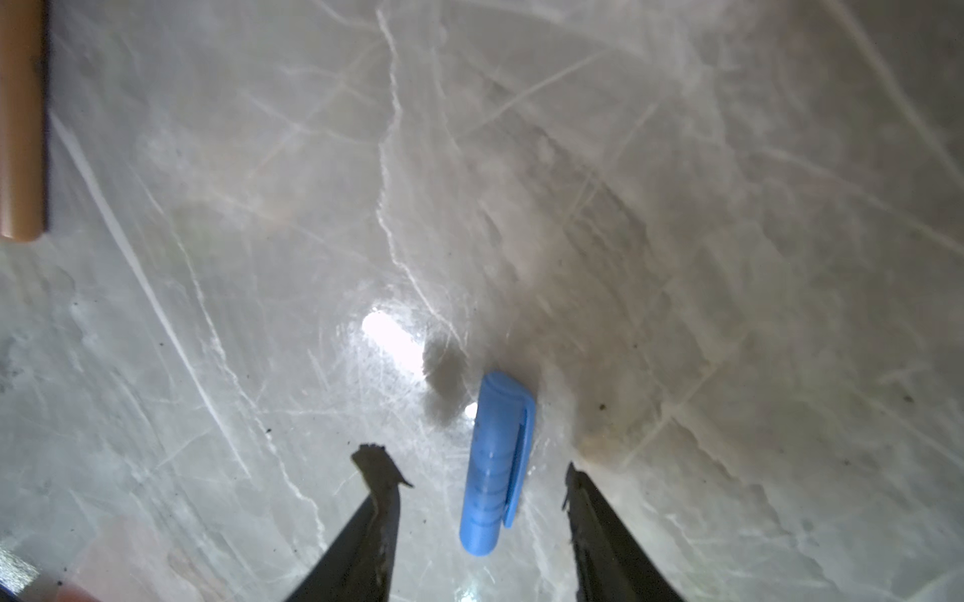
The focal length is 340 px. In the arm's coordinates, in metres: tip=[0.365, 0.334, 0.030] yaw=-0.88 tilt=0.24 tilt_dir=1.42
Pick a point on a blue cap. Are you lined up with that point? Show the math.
Blue cap: at (496, 464)
Where the gripper would land: (480, 475)
Error right in the picture ≈ 0.005 m
Error up in the picture ≈ 0.004 m
Picture right, in the arm's axes = (cos(yaw), sin(yaw)) = (cos(-0.88), sin(-0.88)) = (0.637, -0.771)
Picture up, in the arm's axes = (-sin(yaw), cos(yaw)) = (0.771, 0.637)
Move = error right * picture right + error up * picture up = 0.005 * (0.637, -0.771) + 0.004 * (0.771, 0.637) = (0.006, -0.001) m
Target = tip + move = (0.365, 0.334) + (0.006, -0.001) = (0.371, 0.333) m
Distance to move = sqrt(0.006^2 + (-0.001)^2) = 0.006 m
Lined up (within 0.02 m)? 0.006 < 0.02, so yes
